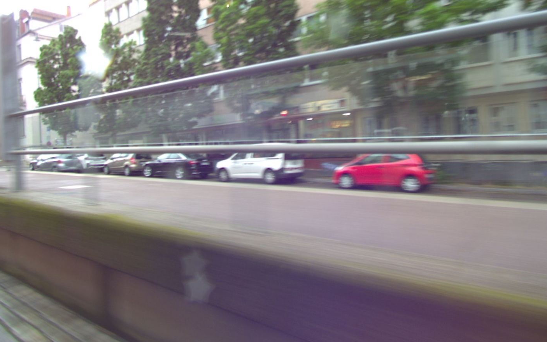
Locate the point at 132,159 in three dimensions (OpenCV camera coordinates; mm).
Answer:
(-8688, -674, 23266)

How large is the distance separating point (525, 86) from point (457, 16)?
18.7 meters

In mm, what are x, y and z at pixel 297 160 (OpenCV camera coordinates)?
(1056, -468, 17480)

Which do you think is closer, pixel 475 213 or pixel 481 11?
pixel 481 11

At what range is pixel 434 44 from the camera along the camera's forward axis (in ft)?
4.98

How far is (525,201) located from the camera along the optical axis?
3.01m

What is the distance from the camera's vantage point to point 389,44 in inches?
62.2

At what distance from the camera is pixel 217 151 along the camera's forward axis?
89.0 inches

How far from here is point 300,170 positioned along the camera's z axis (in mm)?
17511

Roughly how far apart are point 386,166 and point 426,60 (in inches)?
161

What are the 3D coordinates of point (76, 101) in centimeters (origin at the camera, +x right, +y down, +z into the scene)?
(-176, -60, 329)

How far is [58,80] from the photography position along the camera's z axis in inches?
1273

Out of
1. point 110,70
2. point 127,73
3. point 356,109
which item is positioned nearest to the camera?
point 356,109

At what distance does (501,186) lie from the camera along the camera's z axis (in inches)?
555

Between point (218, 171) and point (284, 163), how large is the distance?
3.76m

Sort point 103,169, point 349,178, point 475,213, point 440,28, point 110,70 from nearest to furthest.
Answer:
point 440,28, point 475,213, point 349,178, point 103,169, point 110,70

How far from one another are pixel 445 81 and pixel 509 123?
15.8 meters

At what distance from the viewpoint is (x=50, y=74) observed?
32.1 m

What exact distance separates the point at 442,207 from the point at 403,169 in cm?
446

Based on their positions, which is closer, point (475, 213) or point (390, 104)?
point (390, 104)

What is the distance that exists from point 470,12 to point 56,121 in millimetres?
37656

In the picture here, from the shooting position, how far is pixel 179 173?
20.2m

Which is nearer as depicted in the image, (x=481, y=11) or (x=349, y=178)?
(x=481, y=11)
